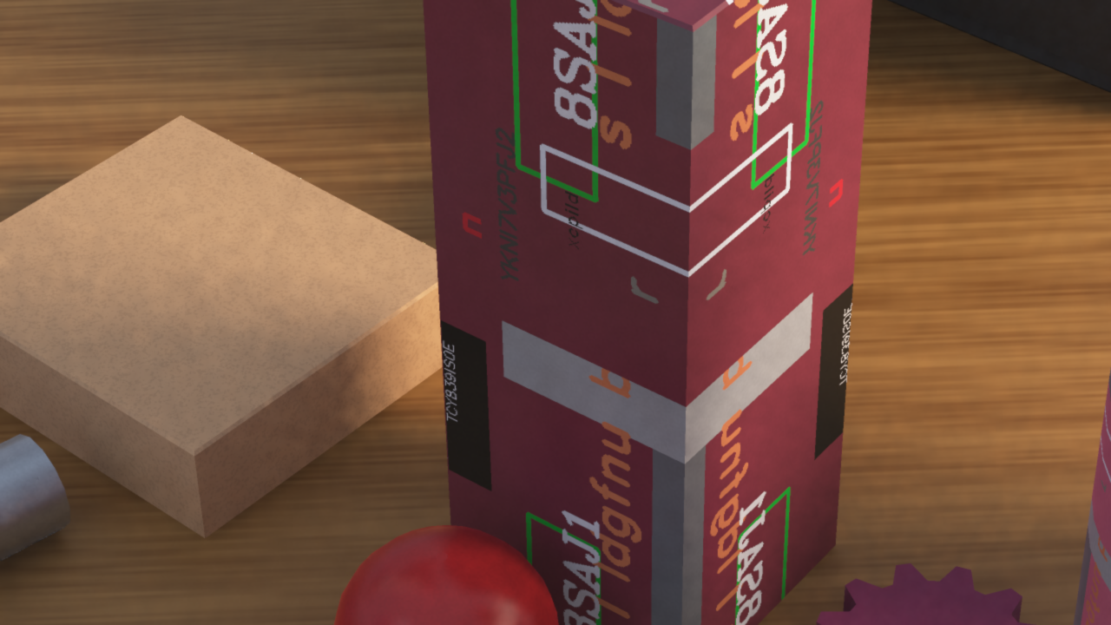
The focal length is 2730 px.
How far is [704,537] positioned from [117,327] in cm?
18.5

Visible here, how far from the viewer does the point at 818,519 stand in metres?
0.68

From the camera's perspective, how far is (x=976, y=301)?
2.554 feet

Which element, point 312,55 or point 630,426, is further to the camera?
point 312,55

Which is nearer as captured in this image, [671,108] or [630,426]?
[671,108]

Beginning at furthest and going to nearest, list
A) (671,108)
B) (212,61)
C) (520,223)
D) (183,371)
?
1. (212,61)
2. (183,371)
3. (520,223)
4. (671,108)

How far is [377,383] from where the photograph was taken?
2.416 feet

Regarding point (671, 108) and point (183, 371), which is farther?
point (183, 371)

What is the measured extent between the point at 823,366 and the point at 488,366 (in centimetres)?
8.1

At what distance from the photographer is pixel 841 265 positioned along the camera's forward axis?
2.090ft

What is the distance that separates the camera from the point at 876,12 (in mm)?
899

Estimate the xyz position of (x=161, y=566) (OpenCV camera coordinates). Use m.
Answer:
(-0.101, 0.065, 0.698)

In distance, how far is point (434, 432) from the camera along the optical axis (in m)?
0.74

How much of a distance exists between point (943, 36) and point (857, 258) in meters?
0.12

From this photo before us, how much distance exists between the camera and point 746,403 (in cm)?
62.3

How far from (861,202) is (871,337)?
0.06m

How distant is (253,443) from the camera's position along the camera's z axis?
70.4 cm

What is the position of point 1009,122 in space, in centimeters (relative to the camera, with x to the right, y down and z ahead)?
(14.1, -5.9, 84.8)

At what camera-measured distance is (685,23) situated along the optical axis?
1.769 ft

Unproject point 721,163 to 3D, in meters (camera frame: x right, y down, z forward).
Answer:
(0.035, -0.031, 0.569)

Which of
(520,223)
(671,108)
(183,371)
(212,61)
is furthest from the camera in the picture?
(212,61)

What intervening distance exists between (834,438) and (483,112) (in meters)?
0.14

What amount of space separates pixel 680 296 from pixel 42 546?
212mm
